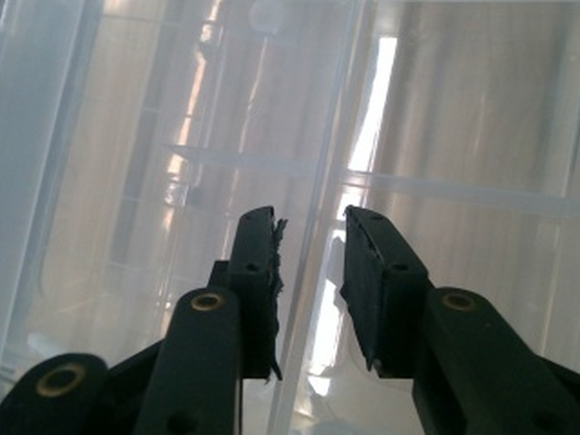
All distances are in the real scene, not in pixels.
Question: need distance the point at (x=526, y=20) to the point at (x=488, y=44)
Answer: 0.026 meters

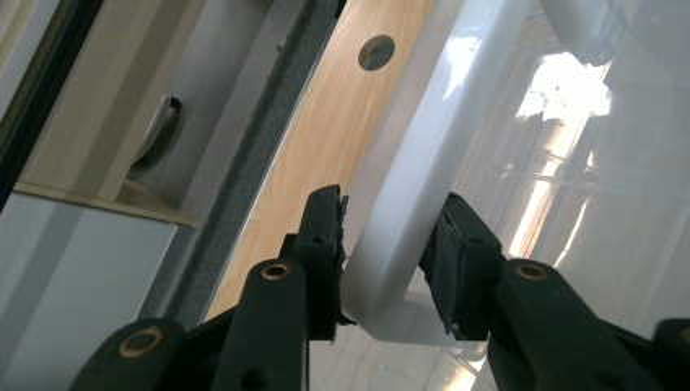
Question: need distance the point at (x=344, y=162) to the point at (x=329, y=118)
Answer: 0.068 meters

